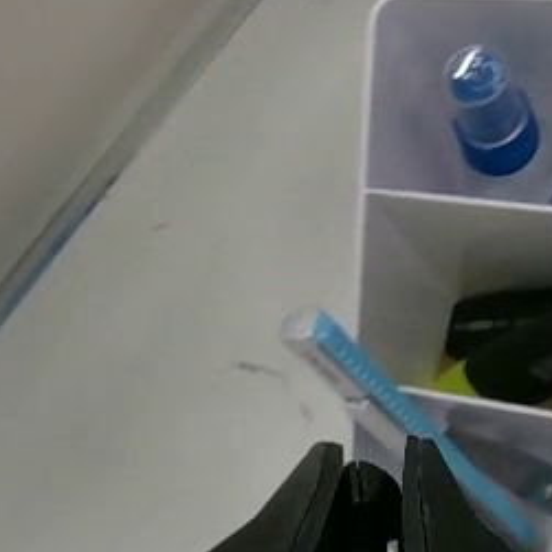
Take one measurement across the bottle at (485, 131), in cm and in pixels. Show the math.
Real size: about 2.2 cm
Endpoints: (458, 138), (535, 119)
Apparent size = sqrt((535 - 458)^2 + (138 - 119)^2) = 79 px
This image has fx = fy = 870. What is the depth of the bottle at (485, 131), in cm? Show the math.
Depth = focal length * real size / apparent size = 870 * 2.2 / 79 = 24.2 cm
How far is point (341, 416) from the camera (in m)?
0.35
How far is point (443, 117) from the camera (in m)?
0.25
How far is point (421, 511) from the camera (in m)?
0.11
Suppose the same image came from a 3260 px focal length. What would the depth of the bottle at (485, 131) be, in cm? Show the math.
Depth = focal length * real size / apparent size = 3260 * 2.2 / 79 = 90.8 cm
